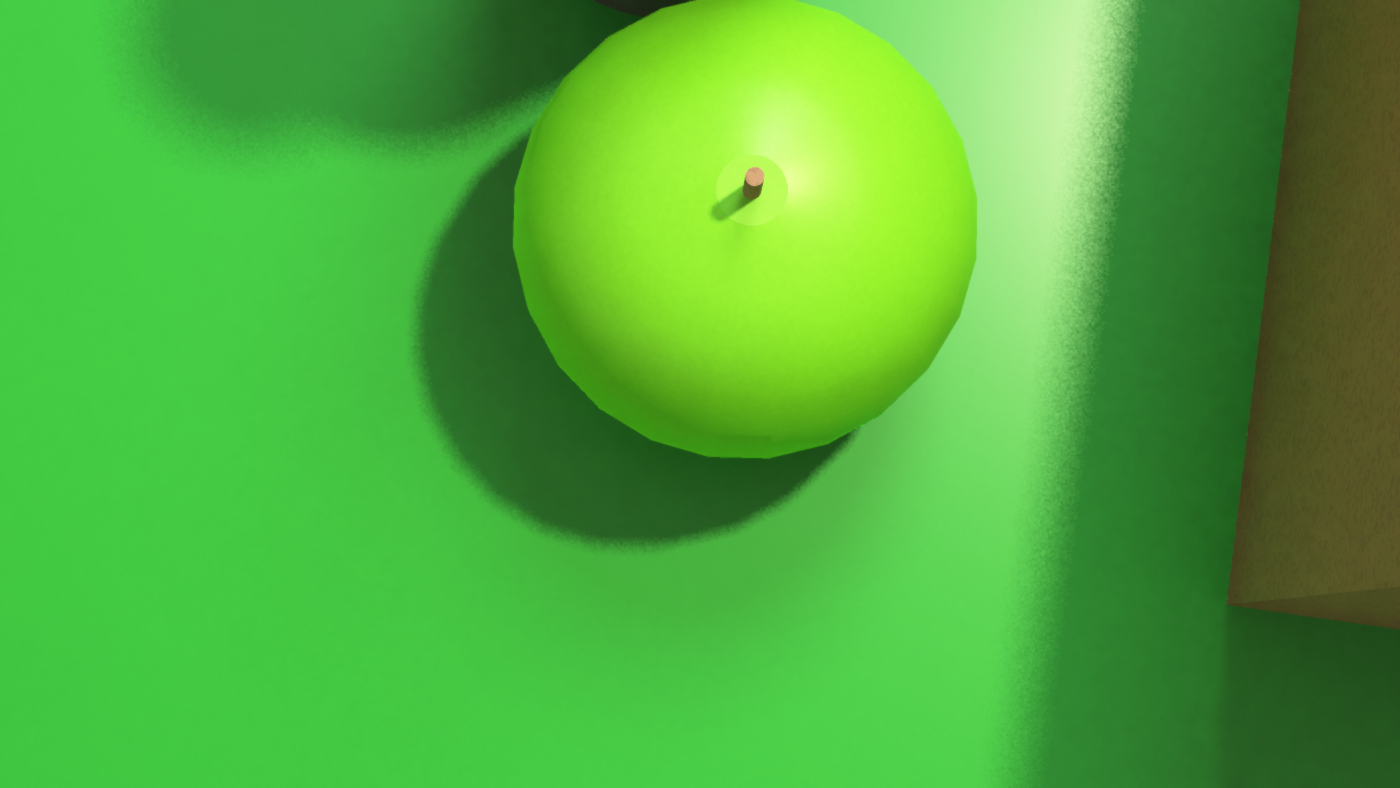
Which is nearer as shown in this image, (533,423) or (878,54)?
(878,54)

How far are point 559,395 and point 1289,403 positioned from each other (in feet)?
0.358

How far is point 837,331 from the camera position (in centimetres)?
36.4

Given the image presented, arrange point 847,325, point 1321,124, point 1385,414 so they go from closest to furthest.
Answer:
point 1385,414
point 847,325
point 1321,124

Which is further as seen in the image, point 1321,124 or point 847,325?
point 1321,124

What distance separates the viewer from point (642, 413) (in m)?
0.377

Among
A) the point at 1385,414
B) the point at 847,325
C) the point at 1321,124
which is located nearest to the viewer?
the point at 1385,414

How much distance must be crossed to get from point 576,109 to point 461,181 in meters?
0.053

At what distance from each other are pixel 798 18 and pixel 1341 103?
0.079 meters

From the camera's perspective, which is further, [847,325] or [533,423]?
[533,423]

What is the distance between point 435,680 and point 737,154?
0.336ft

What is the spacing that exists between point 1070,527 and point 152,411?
0.463 ft

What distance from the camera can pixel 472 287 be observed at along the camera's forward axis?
1.374 feet

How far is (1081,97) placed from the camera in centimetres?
42.3

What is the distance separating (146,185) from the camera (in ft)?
1.377

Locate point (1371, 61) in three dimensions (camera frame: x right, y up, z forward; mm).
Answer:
(91, 45, 371)

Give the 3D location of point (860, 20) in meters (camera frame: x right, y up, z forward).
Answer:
(0.025, 0.058, 0.424)

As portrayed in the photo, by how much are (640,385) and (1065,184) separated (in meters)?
0.088

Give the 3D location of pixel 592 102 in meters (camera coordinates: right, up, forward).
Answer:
(-0.015, 0.040, 0.370)

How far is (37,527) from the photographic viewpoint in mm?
414

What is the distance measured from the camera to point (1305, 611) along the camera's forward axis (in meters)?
0.403

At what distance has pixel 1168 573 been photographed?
0.416 m

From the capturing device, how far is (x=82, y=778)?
411mm
